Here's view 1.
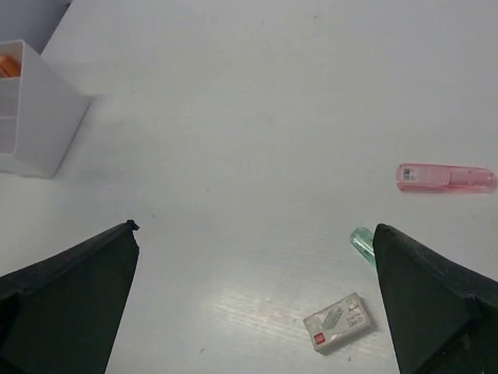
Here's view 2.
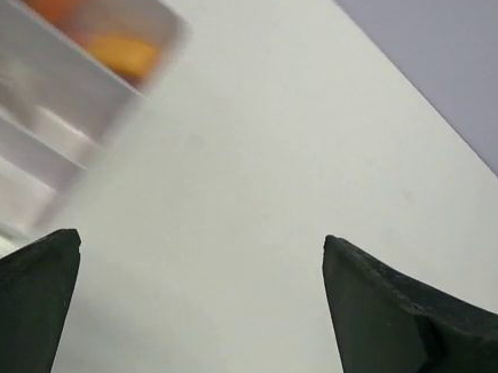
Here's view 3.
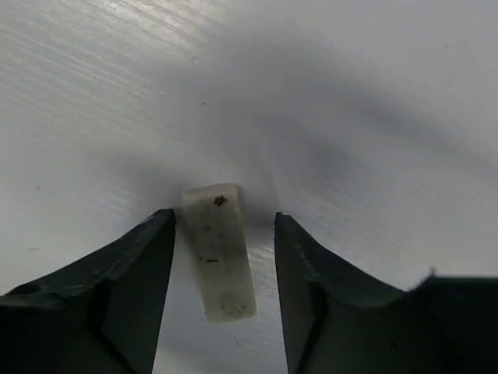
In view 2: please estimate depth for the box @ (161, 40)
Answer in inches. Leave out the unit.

11.0

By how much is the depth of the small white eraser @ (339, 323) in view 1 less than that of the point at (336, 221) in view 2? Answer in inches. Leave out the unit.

5.8

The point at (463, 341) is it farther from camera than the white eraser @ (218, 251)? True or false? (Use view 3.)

false

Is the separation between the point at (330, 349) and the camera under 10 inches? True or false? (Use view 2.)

false

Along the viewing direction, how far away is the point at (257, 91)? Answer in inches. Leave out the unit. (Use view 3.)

5.5

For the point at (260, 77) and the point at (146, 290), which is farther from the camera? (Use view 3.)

point at (260, 77)

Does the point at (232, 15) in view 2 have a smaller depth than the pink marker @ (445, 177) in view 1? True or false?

false

